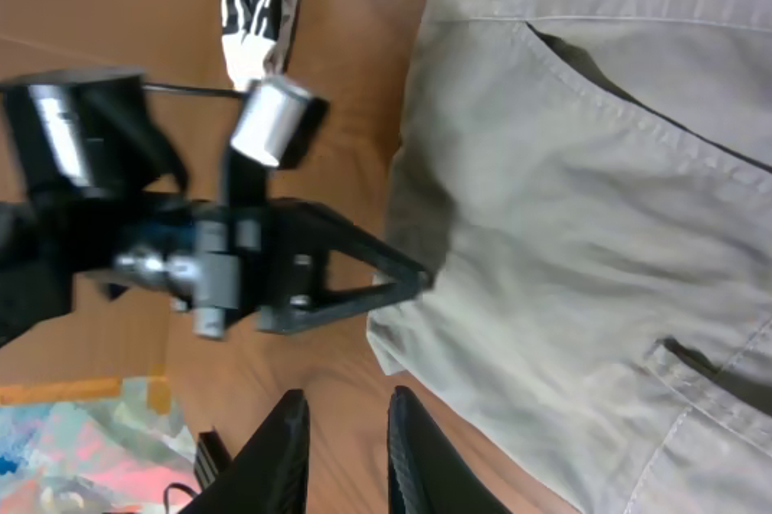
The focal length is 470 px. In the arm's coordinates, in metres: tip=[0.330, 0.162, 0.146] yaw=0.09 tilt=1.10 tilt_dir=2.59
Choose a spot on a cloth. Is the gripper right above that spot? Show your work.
Cloth: at (602, 201)
Where the gripper would land: (646, 382)
Offset right in the image ≈ -0.017 m
Offset up in the image ≈ 0.067 m
Image right, in the arm's axes = (cos(yaw), sin(yaw)) = (cos(0.09), sin(0.09)) = (0.996, 0.090)
Image up, in the arm's axes = (-sin(yaw), cos(yaw)) = (-0.090, 0.996)
Move = offset right × image right + offset up × image up = -0.017 × (0.996, 0.090) + 0.067 × (-0.090, 0.996) = (-0.023, 0.065) m
Target = tip + move = (0.330, 0.162) + (-0.023, 0.065) = (0.307, 0.227) m
Length of the move = √((-0.023)² + 0.065²) = 0.069 m
Lined up (within 0.02 m)? 0.069 ≥ 0.02, so no
